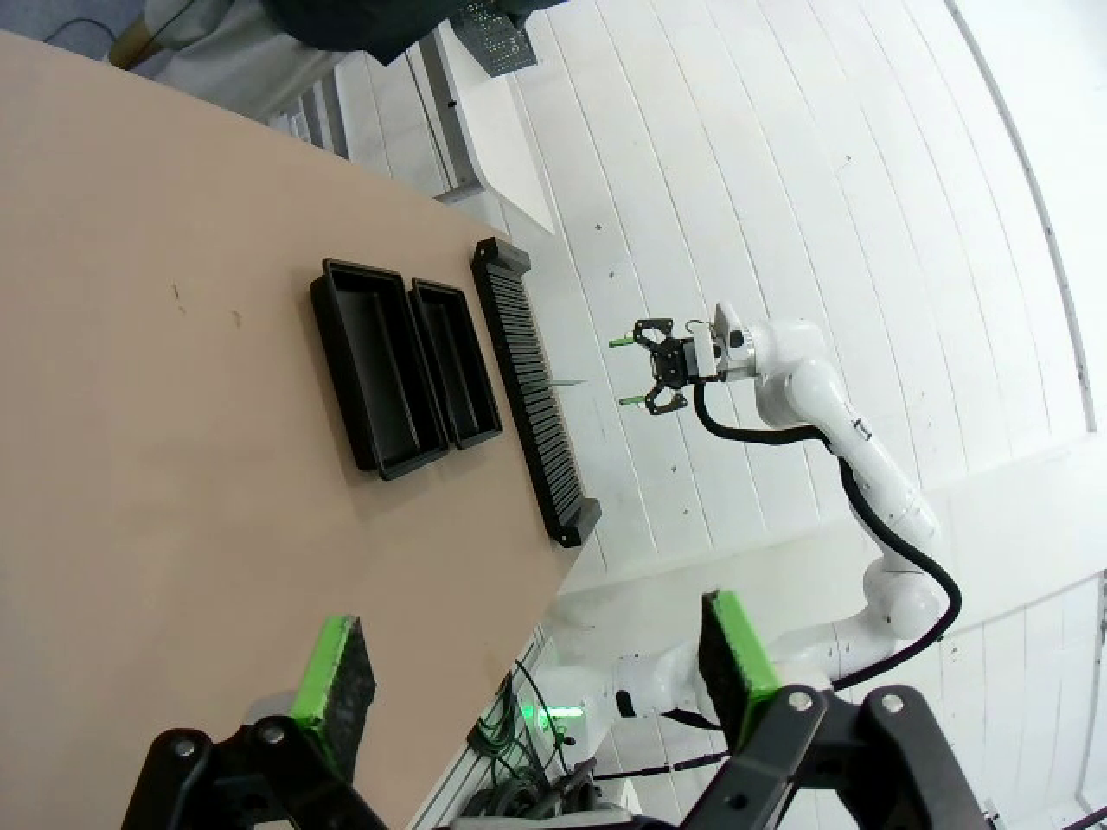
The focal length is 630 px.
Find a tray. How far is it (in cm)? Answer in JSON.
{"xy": [364, 312], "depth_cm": 56.5}
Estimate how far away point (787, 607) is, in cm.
194.6
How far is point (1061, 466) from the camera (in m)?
1.641
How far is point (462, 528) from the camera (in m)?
0.660
